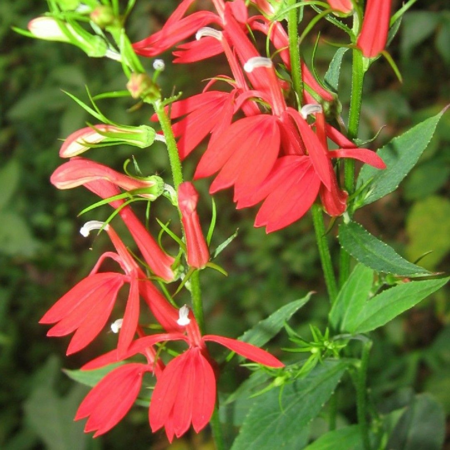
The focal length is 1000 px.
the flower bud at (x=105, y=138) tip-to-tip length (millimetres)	22
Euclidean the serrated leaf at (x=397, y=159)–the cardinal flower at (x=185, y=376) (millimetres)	83
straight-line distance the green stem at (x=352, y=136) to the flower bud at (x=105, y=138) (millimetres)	65
